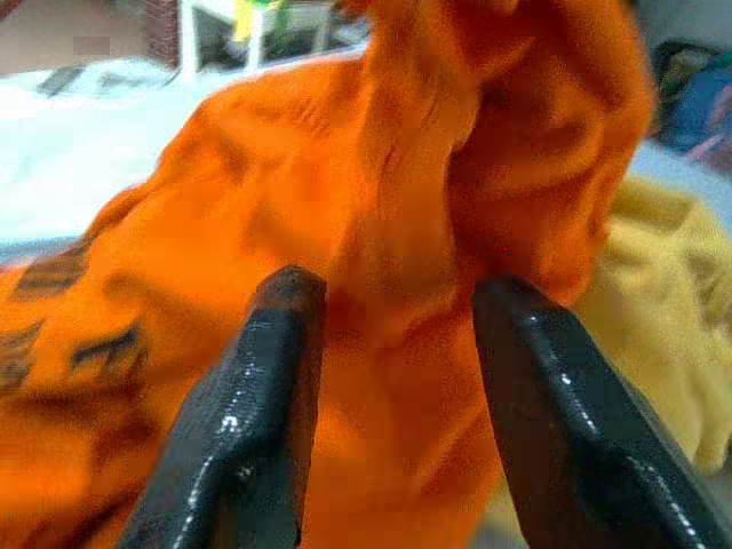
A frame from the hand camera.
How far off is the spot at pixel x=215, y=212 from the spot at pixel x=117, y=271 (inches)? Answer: Somewhere around 1.1 inches.
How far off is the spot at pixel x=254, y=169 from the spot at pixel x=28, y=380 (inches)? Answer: Somewhere around 3.1 inches.
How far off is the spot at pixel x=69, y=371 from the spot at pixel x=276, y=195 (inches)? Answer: Somewhere around 2.6 inches.
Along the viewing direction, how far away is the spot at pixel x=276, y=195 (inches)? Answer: About 4.6 inches.
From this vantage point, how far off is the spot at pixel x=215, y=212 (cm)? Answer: 12.7 centimeters or so.
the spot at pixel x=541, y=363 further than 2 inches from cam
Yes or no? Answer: yes
